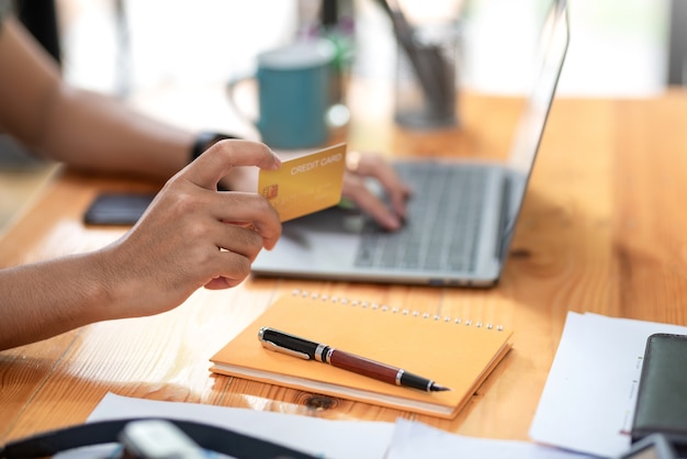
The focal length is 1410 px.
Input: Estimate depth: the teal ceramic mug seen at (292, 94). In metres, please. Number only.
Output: 1.400
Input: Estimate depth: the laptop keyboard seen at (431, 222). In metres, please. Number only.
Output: 1.223
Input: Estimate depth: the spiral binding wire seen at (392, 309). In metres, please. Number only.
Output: 1.051
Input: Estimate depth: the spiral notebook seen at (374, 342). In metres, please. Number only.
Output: 0.994
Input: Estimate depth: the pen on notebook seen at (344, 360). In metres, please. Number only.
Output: 0.961
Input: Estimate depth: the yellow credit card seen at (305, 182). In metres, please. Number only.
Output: 1.031
